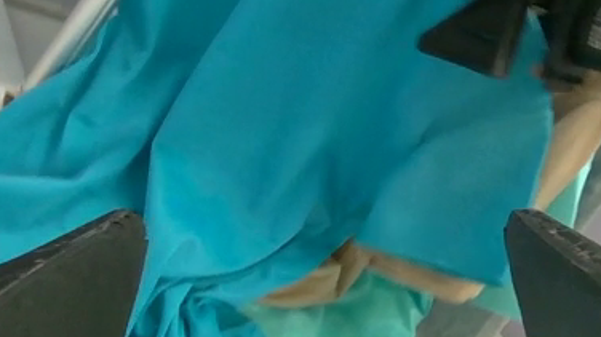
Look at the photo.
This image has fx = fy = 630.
**Question:** Does the t-shirt near (280,50) lie left or right of the jaws?
**Answer:** left

**Question:** How far ahead of your fingertips is the t-shirt near (280,50), counting only the way the gripper faces, in mm? Leave out the unit.
**Answer:** 297

